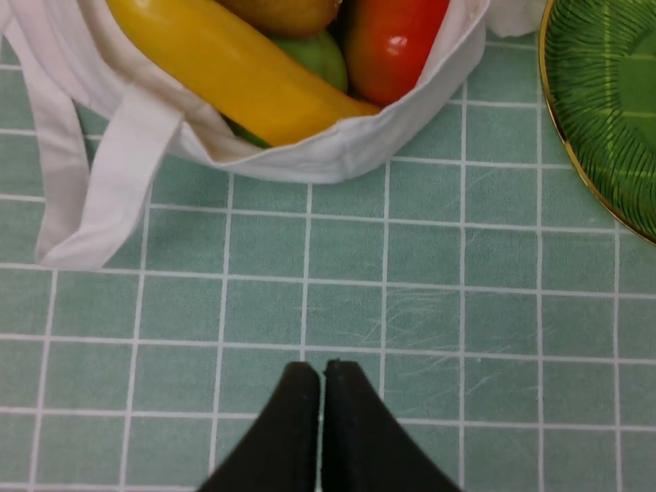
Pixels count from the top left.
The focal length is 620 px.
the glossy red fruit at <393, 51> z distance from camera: 31.0 cm
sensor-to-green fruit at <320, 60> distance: 30.2 cm
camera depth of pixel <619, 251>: 39.1 cm
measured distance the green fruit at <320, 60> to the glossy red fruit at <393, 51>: 3.8 cm
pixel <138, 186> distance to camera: 25.1 cm
